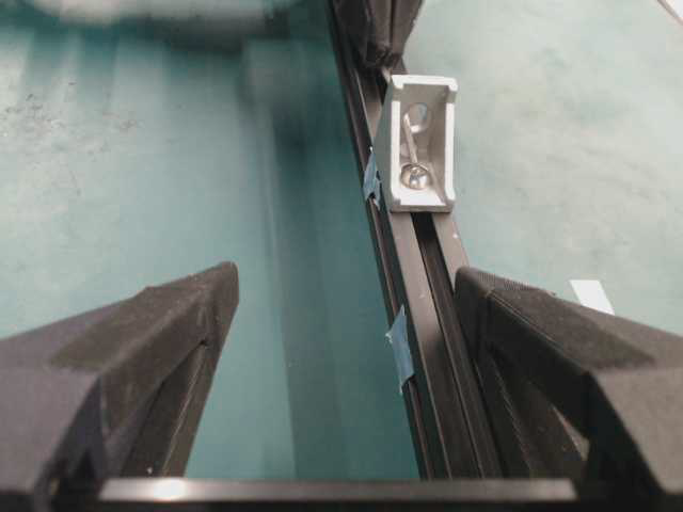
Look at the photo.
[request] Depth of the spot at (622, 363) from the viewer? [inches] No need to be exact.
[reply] 4 inches
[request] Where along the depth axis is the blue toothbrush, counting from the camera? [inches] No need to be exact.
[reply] No blue toothbrush in this image
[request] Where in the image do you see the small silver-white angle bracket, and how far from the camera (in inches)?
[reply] (419, 144), 8 inches
